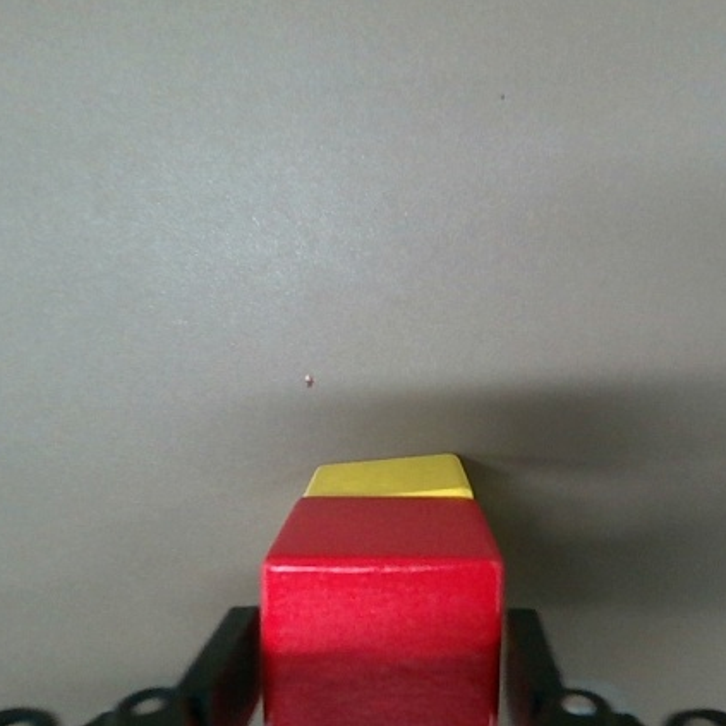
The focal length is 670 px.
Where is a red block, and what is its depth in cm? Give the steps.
Location: (381, 587)
Edge pixels: (261, 635), (500, 635)
Apparent size = 500 - 261 = 239 px
True size ≈ 5.0 cm
Depth = focal length * true size / apparent size = 670 * 5.0 / 239 = 14.0 cm
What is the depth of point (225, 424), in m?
0.233
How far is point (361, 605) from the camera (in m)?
0.139
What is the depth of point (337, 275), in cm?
22.8
